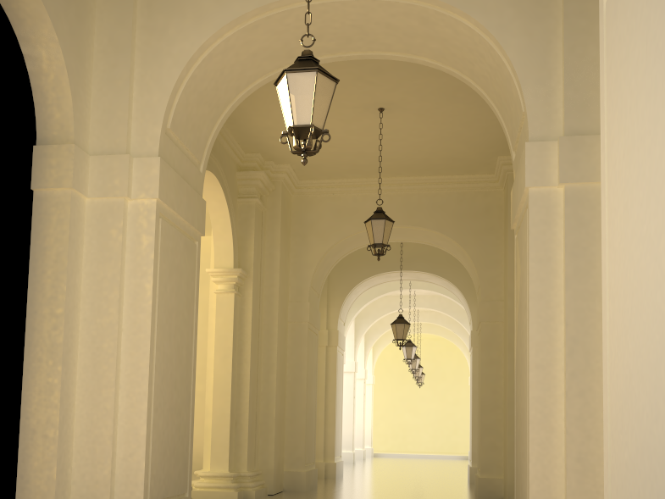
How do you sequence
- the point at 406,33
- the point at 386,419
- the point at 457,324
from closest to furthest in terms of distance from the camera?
the point at 406,33, the point at 457,324, the point at 386,419

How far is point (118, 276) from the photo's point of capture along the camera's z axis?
7299 mm

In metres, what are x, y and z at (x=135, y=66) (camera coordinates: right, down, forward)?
(-2.02, -1.84, 7.92)

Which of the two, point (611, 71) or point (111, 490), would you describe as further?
point (111, 490)

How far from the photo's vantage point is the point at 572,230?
6.76 meters

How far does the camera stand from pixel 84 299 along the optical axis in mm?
7297

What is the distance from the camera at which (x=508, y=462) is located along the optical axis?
530 inches

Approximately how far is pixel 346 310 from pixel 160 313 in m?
13.8

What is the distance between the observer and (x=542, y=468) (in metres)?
6.39

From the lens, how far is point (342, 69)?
37.5ft

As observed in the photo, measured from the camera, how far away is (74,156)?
23.9ft

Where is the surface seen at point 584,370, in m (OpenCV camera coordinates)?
(2.21, 1.06, 6.45)

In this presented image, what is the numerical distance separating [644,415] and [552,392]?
3.85 m

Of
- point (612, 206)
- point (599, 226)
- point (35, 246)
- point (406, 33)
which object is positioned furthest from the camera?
point (406, 33)

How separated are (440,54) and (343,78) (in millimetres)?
3343

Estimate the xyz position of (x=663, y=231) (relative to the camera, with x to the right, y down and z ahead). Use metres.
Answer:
(1.17, -0.06, 2.69)

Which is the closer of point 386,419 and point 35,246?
point 35,246

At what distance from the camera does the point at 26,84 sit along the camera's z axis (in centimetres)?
733

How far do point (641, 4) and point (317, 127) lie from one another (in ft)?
9.48

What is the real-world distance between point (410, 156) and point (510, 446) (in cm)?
586

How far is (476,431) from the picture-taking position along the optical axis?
19.0 metres

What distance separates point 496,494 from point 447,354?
2729 cm

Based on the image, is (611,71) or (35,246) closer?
(611,71)
